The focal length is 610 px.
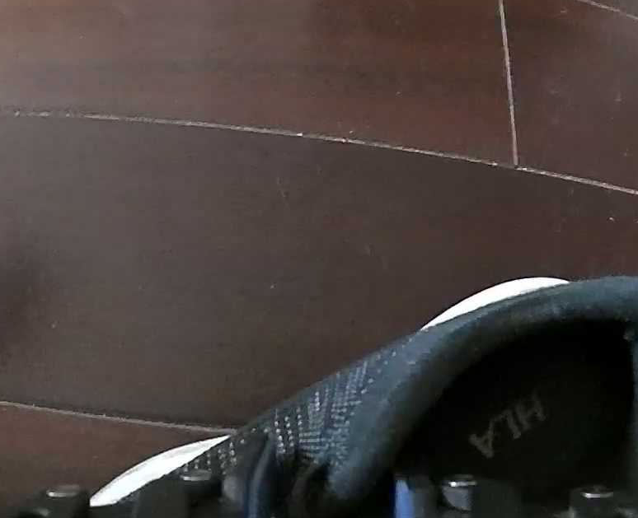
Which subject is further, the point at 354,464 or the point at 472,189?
the point at 472,189

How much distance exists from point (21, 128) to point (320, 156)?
0.110 metres

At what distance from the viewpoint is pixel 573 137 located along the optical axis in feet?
0.760

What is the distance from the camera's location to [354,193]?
0.211 m

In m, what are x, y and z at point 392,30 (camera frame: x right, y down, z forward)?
(0.029, -0.092, 0.236)

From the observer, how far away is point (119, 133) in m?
0.207

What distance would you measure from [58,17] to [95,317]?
0.126m

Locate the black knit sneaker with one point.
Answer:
(489, 382)

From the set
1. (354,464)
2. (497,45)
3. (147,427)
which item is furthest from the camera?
(497,45)

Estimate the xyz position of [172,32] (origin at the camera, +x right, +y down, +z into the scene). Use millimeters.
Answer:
(-56, -88, 223)

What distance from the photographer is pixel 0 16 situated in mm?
218

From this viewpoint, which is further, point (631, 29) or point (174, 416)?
point (631, 29)

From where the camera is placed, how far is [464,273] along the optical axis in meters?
0.207

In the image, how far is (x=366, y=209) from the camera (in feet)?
0.687

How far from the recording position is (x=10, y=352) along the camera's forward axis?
0.180 m

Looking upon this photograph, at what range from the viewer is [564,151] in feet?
0.750

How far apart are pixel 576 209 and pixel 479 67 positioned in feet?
0.227

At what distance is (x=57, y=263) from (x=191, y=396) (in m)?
0.063
